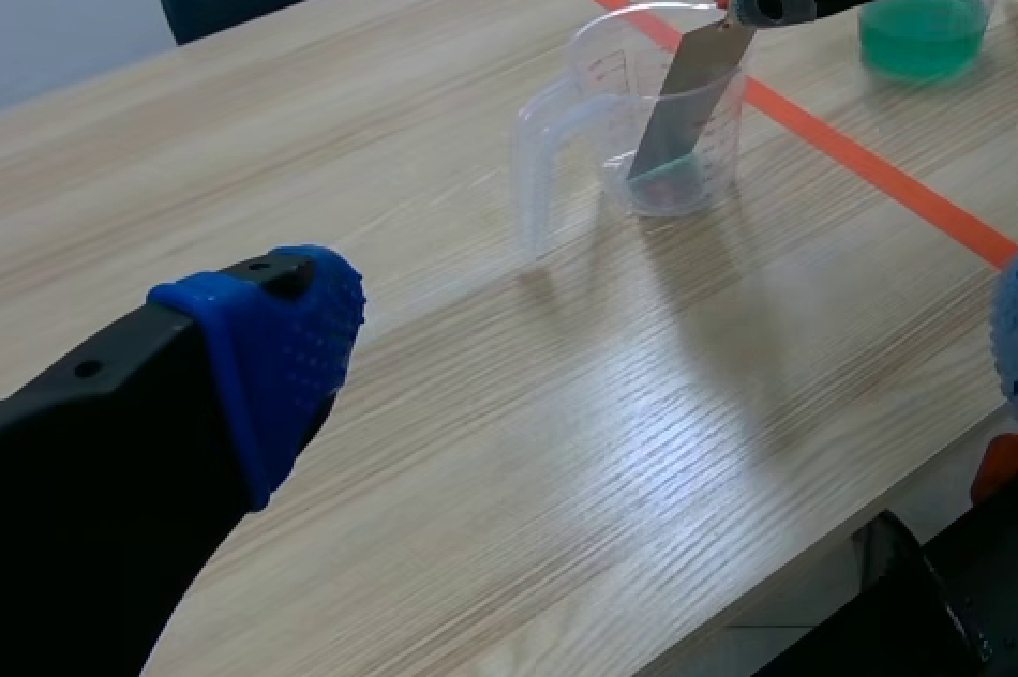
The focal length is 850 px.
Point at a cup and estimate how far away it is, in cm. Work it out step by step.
Position in the image: (611, 114)
Endpoints: (514, 152), (742, 85)
Size in the image = √((742 - 514)² + (152 - 85)²) = 238 px
Real size ≈ 11.3 cm
Distance = focal length · real size / size in the image = 850 · 11.3 / 238 = 40.4 cm
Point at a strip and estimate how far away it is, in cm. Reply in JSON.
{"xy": [854, 157], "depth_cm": 46.8}
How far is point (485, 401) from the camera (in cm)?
37.4
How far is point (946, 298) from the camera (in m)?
0.388
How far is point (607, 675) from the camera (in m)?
0.284
